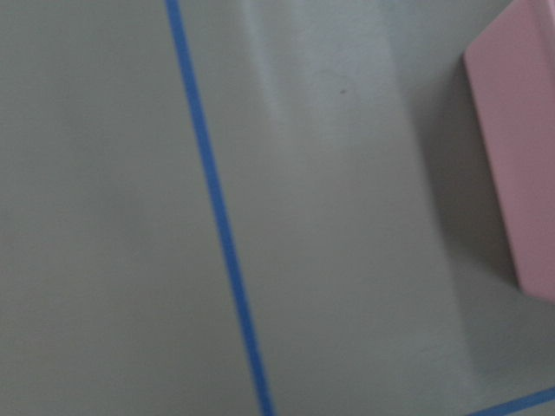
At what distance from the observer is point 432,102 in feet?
1.113

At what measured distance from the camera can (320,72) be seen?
33.0 cm

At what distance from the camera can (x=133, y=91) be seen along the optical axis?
30.9 cm

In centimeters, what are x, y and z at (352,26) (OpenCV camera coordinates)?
(6.2, -15.3, 33.6)

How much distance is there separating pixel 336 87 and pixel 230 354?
227 millimetres

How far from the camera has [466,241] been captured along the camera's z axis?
13.15 inches

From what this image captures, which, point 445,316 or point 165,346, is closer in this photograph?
point 165,346

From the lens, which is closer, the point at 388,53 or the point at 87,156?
the point at 87,156

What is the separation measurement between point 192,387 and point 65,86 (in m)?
0.246

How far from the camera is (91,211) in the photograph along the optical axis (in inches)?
11.80

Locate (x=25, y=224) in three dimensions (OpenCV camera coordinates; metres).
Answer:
(-0.184, 0.011, 0.293)

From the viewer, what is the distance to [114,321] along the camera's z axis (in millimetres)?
296

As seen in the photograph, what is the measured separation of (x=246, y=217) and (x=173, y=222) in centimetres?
5.6

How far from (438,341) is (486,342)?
4.1 cm

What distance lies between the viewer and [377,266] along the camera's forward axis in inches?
12.75

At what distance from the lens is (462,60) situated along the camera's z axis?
345 millimetres

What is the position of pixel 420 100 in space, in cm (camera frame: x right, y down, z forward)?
(11.9, -9.2, 33.8)

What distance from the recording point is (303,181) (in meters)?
0.321

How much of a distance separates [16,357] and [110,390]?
0.070 m

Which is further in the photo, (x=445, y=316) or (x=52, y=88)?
(x=445, y=316)

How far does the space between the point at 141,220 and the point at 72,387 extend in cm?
13.0
